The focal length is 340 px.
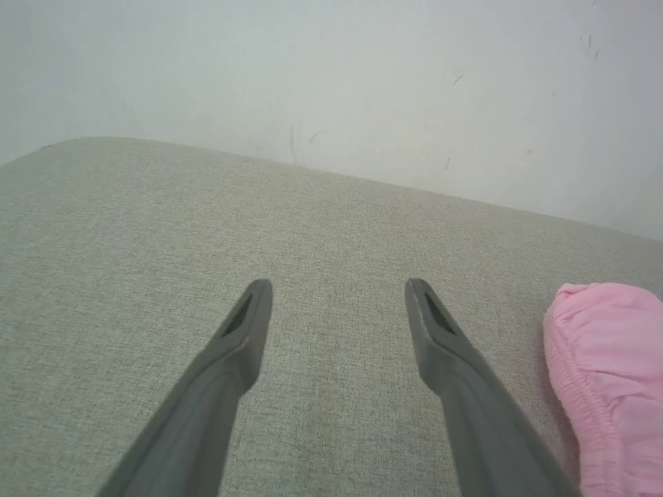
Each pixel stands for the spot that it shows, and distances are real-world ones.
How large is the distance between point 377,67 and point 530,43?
212mm

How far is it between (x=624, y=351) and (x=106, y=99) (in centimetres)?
71.1

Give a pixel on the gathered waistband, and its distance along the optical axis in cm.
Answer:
[574,386], 17.4 cm

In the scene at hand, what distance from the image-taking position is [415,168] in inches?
22.31

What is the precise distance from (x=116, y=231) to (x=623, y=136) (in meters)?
0.683

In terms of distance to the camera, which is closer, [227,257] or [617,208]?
[227,257]

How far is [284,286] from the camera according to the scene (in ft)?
0.760

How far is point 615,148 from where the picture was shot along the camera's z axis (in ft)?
1.669

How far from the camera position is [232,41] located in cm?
48.0

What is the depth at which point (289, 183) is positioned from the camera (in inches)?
14.39

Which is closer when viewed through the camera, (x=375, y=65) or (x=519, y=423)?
(x=519, y=423)

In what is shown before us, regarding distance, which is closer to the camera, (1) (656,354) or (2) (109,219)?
(1) (656,354)

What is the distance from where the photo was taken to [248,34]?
47.3 centimetres

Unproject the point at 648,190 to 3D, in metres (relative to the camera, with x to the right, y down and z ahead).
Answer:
(0.547, -0.101, 0.543)

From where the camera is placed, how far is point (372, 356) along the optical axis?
0.198 meters

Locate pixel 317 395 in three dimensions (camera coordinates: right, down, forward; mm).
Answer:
(-8, 76, 178)

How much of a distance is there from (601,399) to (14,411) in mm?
285

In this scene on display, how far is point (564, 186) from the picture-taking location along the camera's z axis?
0.557m
